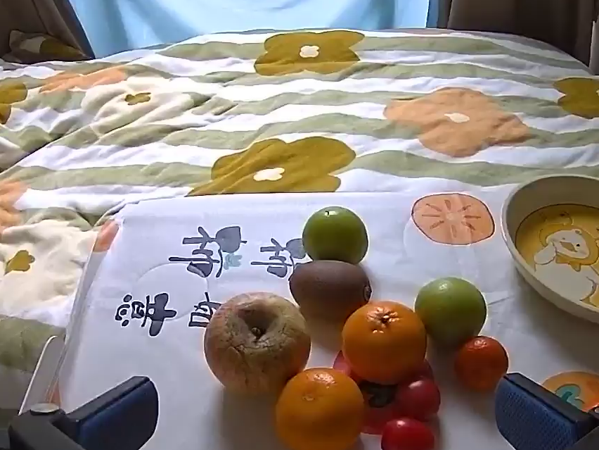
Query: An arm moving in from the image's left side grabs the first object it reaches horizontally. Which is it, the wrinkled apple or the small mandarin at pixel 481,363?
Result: the wrinkled apple
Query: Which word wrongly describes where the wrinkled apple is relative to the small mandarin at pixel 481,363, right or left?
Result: right
